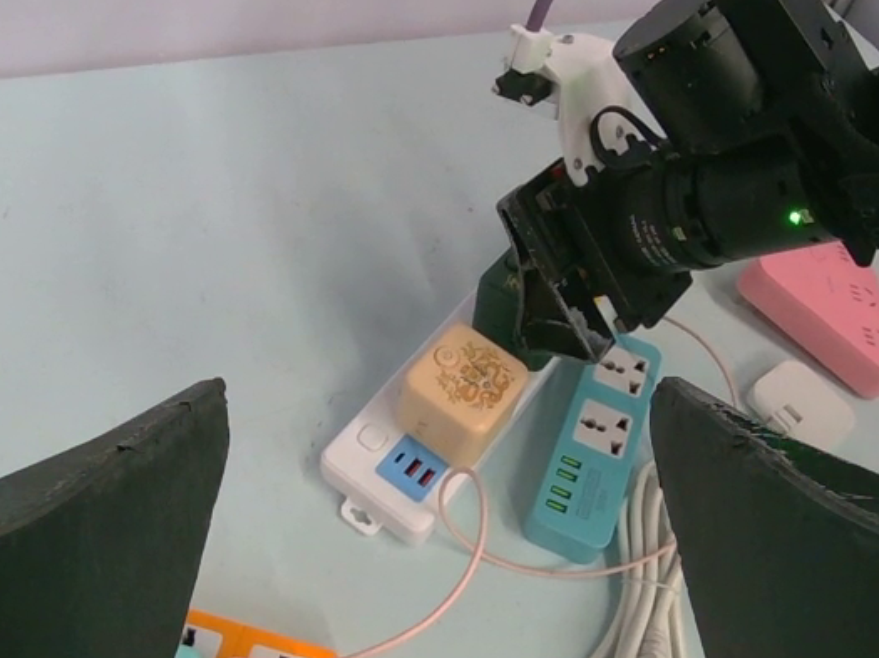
### So in this frame, is the gripper off to the right or the left of the beige cube near x=467, y=379?
Options: right | left
left

### gripper needs to line up with the teal power strip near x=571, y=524 — move left or right?
Options: left | right
right

### For the teal power strip to reach the beige cube near x=467, y=379, which vertical direction in the image does it need to move?
Options: up | down
up

